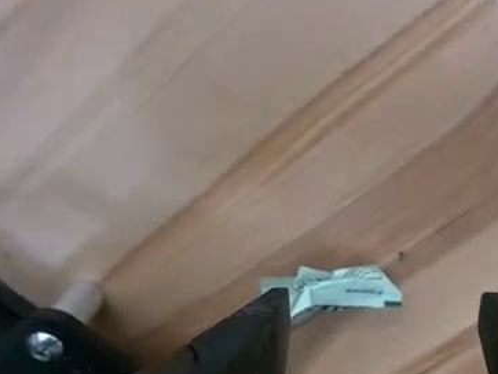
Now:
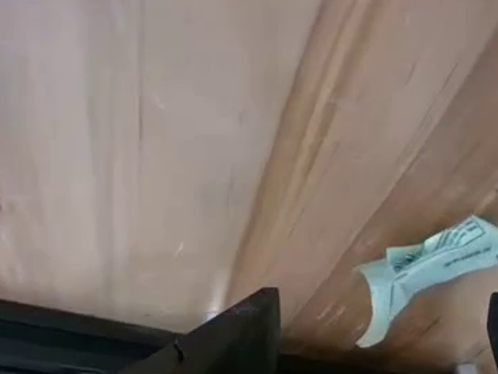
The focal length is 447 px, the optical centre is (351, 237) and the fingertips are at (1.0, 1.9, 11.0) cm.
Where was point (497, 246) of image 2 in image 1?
[386, 293]
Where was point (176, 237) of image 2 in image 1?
[122, 177]
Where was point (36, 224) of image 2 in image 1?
out of view
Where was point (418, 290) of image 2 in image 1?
[320, 303]
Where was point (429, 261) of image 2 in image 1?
[338, 282]
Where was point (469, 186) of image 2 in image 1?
[381, 240]
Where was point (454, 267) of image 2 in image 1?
[352, 296]
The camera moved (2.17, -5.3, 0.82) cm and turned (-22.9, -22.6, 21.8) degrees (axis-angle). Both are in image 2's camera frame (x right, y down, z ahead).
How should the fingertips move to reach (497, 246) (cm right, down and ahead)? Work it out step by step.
Match in image 1: (386, 293)
Lens distortion: small
Without the rotation = (386, 293) rotated by (22.9, 22.6, -21.8) degrees = (568, 50)
Parallax in y = 50 - 246 = -196 px
Pixels from centre = 50 - 237 = -187 px
Depth = (focal length · move down - pixels from centre · move ahead) / parallax = (447 · (-5.3) - (-187) · 0.82) / (-196) = (-2369.1 - (-153.34)) / (-196) = -2215.76 / (-196) = 11.3 cm
Right of the camera = (x - centre x) · depth / focal length = (497 - 351) · 11.3 / 447 = 3.7 cm
Down from the camera = (y - centre y) · depth / focal length = (246 - 237) · 11.3 / 447 = 0.2 cm
From the fingertips = (right, down, depth) - fingertips = (3.7, 0.2, 11.3) - (1.0, 1.9, 11.0) = (2.7, -1.7, 0.3) cm
Between the fingers? maybe
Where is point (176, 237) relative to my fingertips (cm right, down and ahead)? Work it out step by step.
Match in image 1: (122, 177)
Lens distortion: small
Without the rotation = (122, 177) rotated by (22.9, 22.6, -21.8) degrees = (263, 57)
Parallax in y = 57 - 237 = -180 px
Pixels from centre = 57 - 237 = -180 px
Depth = (focal length · move down - pixels from centre · move ahead) / parallax = (447 · (-5.3) - (-180) · 0.82) / (-180) = (-2369.1 - (-147.6)) / (-180) = -2221.5 / (-180) = 12.3 cm
Right of the camera = (x - centre x) · depth / focal length = (176 - 351) · 12.3 / 447 = -4.8 cm
Down from the camera = (y - centre y) · depth / focal length = (237 - 237) · 12.3 / 447 = 0.0 cm
From the fingertips = (right, down, depth) - fingertips = (-4.8, 0.0, 12.3) - (1.0, 1.9, 11.0) = (-5.8, -1.9, 1.3) cm
Between the fingers? no
